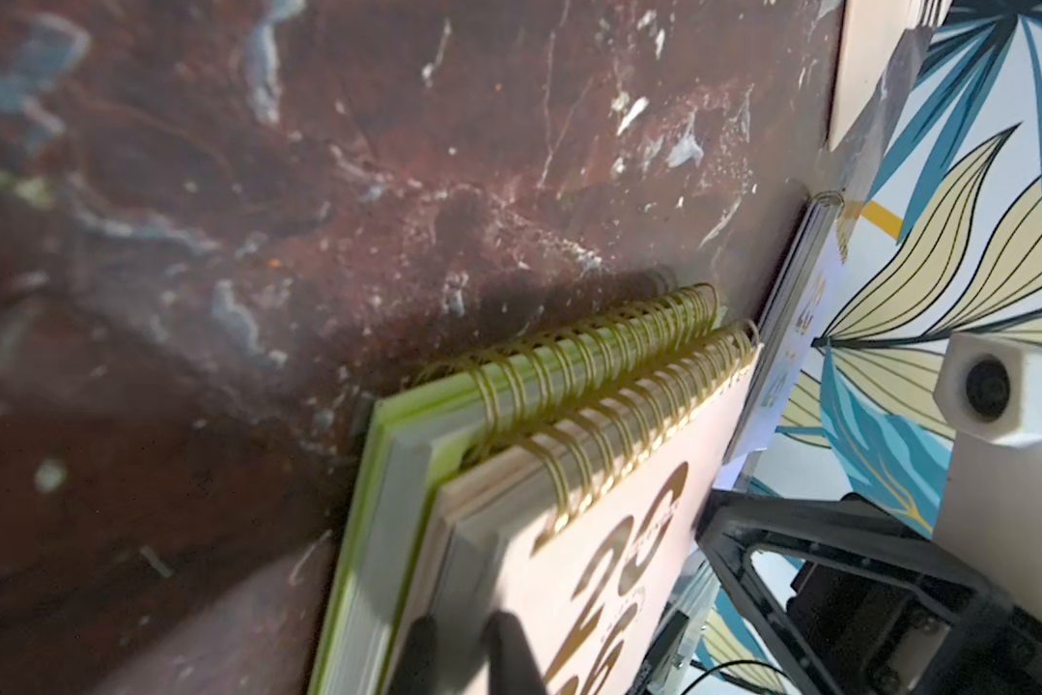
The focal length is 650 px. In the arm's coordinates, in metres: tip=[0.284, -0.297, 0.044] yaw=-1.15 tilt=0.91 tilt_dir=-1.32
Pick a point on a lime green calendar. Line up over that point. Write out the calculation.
Lime green calendar: pixel (361, 598)
Spot straight below the gripper: (397, 583)
Offset right in the picture ≈ -0.005 m
Offset up in the picture ≈ -0.001 m
Picture right, in the arm's axes = (cos(yaw), sin(yaw)) = (cos(-1.15), sin(-1.15)) = (0.408, -0.913)
Picture up, in the arm's axes = (-sin(yaw), cos(yaw)) = (0.913, 0.408)
Move = offset right × picture right + offset up × picture up = -0.005 × (0.408, -0.913) + (-0.001) × (0.913, 0.408) = (-0.003, 0.004) m
Goal = tip + move = (0.284, -0.297) + (-0.003, 0.004) = (0.281, -0.293) m
Length of the move = √((-0.003)² + 0.004²) = 0.005 m
Lined up before moving (within 0.02 m)? 0.005 < 0.02, so yes
